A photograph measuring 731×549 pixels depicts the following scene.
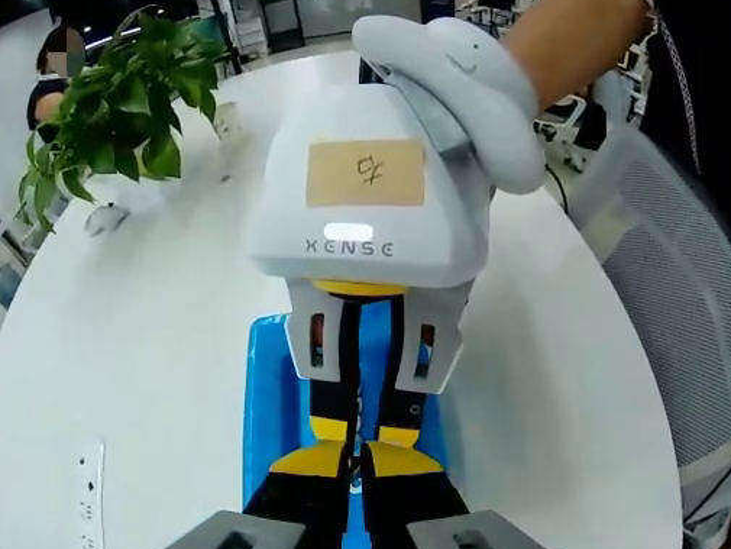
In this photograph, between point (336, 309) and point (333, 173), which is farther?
point (336, 309)

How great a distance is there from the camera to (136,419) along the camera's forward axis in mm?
212

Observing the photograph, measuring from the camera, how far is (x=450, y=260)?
2.49 inches

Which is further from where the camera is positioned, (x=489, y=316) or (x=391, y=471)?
(x=489, y=316)

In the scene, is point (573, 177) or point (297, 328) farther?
point (573, 177)

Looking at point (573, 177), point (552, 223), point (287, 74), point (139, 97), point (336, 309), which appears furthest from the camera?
point (573, 177)

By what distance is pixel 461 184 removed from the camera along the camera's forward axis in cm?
7.3

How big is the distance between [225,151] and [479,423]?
0.623m

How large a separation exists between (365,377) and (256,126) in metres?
0.611

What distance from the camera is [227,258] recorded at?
0.335 meters

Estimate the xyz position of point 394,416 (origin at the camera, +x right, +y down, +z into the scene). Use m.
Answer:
(0.015, 0.069, 0.137)

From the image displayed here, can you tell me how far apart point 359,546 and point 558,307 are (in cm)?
26.5

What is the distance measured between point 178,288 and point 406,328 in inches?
11.82

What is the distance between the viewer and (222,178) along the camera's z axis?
463mm

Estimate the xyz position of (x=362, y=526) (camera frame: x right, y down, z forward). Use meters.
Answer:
(0.000, 0.168, 0.154)

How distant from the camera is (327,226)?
64 mm

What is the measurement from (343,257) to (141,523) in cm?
30.2

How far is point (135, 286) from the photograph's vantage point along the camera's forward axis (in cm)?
32.6

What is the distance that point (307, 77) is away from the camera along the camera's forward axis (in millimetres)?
876

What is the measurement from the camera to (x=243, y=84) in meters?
0.988

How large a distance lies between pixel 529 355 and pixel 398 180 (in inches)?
9.10

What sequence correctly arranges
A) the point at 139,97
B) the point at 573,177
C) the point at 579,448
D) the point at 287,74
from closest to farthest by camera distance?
the point at 579,448 < the point at 139,97 < the point at 287,74 < the point at 573,177

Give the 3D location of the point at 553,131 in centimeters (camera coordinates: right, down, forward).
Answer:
(128.9, -101.5, 164.3)
